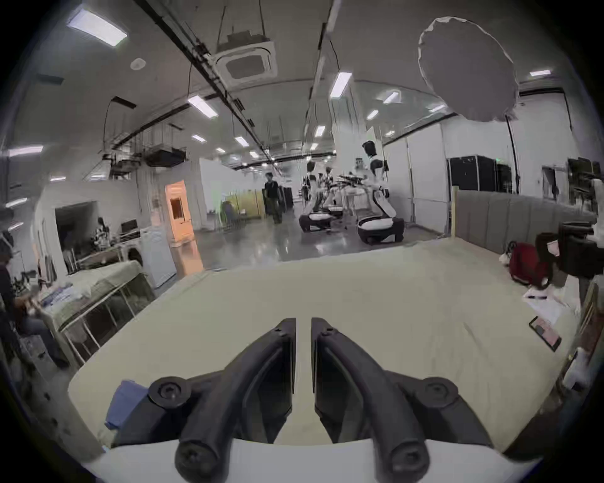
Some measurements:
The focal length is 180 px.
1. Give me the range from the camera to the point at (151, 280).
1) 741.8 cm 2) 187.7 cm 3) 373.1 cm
2
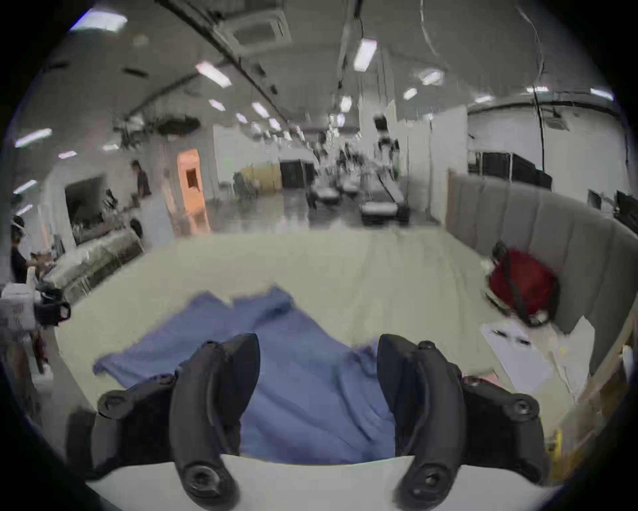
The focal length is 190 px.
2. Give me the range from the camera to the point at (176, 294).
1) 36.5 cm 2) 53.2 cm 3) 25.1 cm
2
